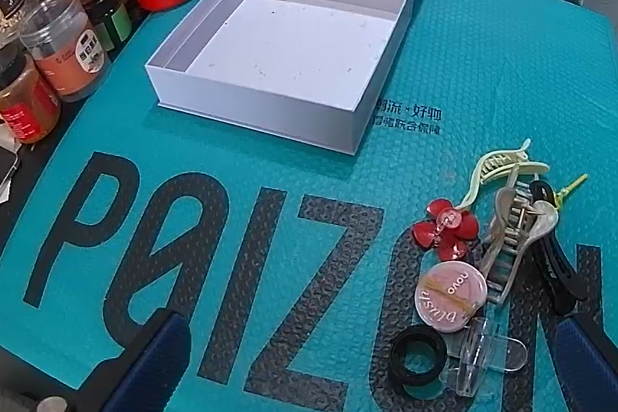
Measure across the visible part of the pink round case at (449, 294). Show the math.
Physical size ≈ 5.0 cm
Endpoints: (424, 273), (474, 315)
Apparent size = √((474 - 424)² + (315 - 273)²) = 65 px
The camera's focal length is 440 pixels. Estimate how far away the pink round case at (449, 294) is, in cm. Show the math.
Depth = focal length · physical size / apparent size = 440 · 5.0 / 65 = 33.8 cm
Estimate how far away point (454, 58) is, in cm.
47.5
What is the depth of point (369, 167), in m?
0.397
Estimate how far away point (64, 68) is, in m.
0.398
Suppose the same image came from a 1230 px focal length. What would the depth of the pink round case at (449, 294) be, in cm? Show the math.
Depth = focal length · physical size / apparent size = 1230 · 5.0 / 65 = 94.6 cm
